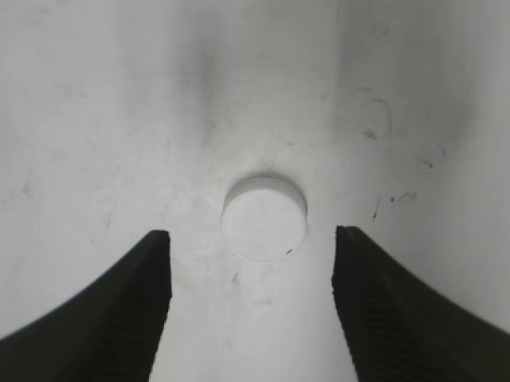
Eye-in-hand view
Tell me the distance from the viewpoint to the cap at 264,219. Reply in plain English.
It's about 17.2 centimetres away.
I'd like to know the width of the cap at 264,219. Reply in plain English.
I'd put it at 3.7 centimetres.
